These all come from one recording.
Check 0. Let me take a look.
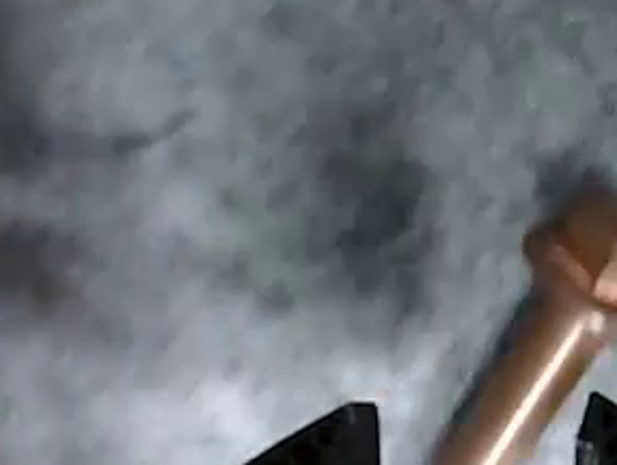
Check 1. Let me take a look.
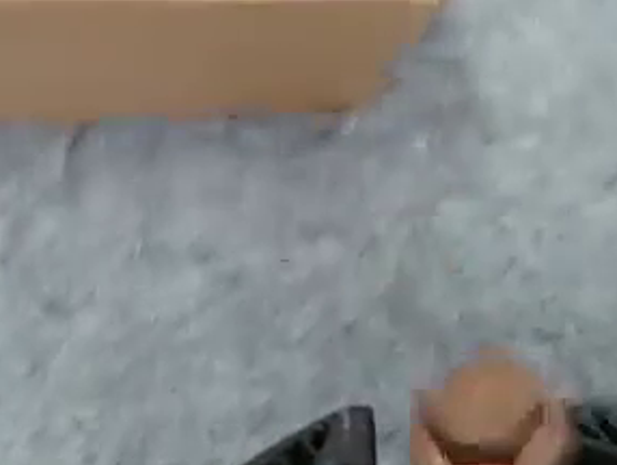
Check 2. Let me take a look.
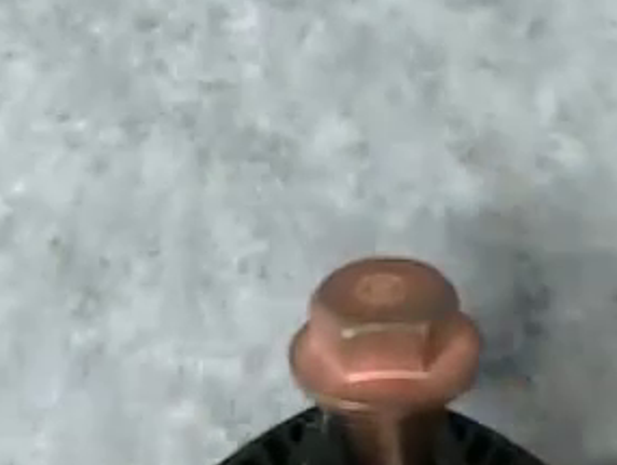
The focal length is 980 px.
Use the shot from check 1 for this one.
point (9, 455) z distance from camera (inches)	11.1
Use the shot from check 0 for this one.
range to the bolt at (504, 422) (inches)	5.5
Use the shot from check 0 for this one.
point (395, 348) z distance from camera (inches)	5.7
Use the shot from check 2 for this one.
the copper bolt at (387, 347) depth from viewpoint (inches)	4.5
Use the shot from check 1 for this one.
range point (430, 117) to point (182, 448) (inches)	6.2
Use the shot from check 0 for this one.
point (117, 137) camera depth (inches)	5.3
